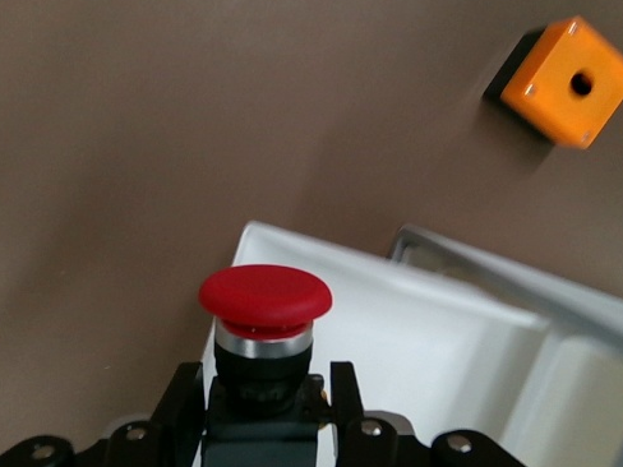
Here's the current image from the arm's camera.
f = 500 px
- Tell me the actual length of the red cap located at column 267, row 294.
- around 38 millimetres
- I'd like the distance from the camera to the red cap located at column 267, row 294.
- around 140 millimetres
